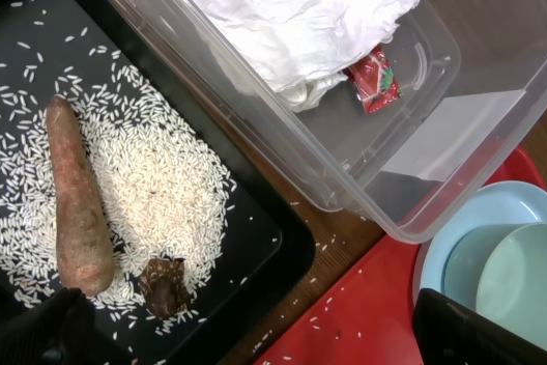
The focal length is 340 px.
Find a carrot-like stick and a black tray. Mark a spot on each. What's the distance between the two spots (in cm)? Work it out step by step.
Carrot-like stick: pixel (77, 197), depth ≈ 20.9 cm
Black tray: pixel (263, 244), depth ≈ 26.8 cm
Difference across the image ≈ 12.4 cm
Depth difference = 26.8 − 20.9 = 5.9 cm
Straight-line distance = √(difference across the image² + depth difference²) = √(12.4² + 5.9²) = 13.7 cm
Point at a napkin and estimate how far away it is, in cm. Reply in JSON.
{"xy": [295, 41], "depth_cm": 22.4}
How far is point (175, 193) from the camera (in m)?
0.246
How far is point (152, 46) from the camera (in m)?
0.231
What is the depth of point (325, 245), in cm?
28.4
